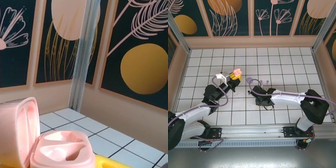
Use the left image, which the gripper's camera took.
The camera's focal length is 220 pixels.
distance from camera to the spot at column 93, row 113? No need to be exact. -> around 92 centimeters
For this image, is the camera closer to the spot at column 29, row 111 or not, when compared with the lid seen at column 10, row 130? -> nope
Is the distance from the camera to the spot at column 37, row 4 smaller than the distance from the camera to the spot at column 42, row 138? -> nope
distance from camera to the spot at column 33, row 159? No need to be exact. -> around 7 centimeters
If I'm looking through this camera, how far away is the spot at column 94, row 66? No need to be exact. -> around 90 centimeters
